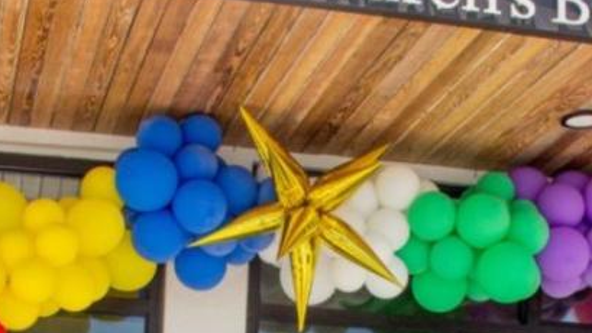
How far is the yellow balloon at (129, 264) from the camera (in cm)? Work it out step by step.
Edge pixels: (111, 252), (147, 285)
True size: about 17.1 cm
Size in the image = sqrt((147 - 111)^2 + (285 - 252)^2) = 49 px
Focal length: about 1760 px
Depth = focal length * true size / size in the image = 1760 * 17.1 / 49 = 614.2 cm
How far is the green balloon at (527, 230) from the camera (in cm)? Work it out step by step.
Edge pixels: (532, 202), (532, 255)
True size: about 19.0 cm
Size in the image = 255 - 202 = 53 px
Depth = focal length * true size / size in the image = 1760 * 19.0 / 53 = 630.9 cm
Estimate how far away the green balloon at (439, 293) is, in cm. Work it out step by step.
Edge pixels: (409, 285), (466, 298)
True size: about 21.0 cm
Size in the image = sqrt((466 - 409)^2 + (298 - 285)^2) = 58 px
Depth = focal length * true size / size in the image = 1760 * 21.0 / 58 = 637.2 cm
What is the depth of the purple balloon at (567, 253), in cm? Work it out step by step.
Edge pixels: (563, 226), (563, 280)
True size: about 19.8 cm
Size in the image = 280 - 226 = 54 px
Depth = focal length * true size / size in the image = 1760 * 19.8 / 54 = 645.3 cm
